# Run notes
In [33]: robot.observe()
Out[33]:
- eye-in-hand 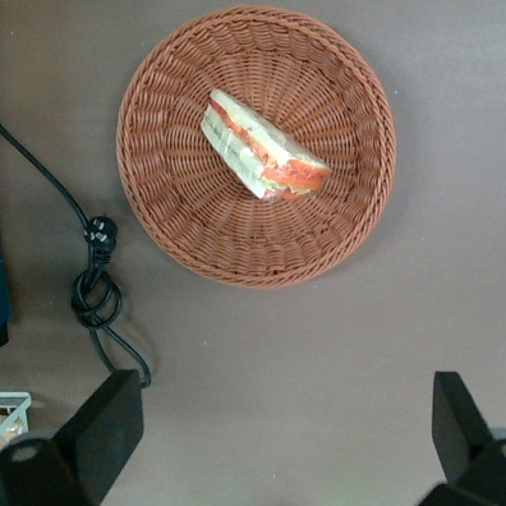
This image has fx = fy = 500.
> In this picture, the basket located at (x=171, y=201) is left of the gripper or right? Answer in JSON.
{"result": "left"}
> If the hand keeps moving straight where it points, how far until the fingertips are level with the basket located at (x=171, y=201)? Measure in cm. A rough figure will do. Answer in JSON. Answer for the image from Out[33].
{"result_cm": 41}
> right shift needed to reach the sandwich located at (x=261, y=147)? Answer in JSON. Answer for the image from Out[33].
{"result": false}
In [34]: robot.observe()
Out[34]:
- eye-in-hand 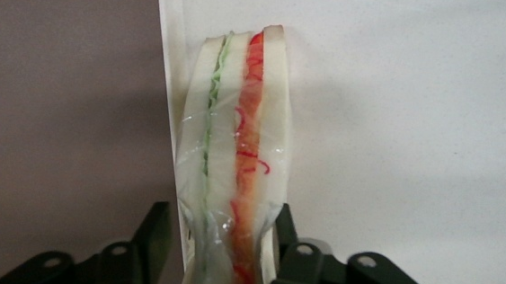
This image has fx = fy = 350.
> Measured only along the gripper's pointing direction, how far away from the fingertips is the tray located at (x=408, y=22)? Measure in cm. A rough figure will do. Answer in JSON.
{"result_cm": 4}
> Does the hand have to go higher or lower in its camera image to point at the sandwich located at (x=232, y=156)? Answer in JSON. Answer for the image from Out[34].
{"result": "up"}
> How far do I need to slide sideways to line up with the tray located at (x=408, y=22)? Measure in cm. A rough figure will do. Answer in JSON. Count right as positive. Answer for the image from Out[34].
{"right_cm": 10}
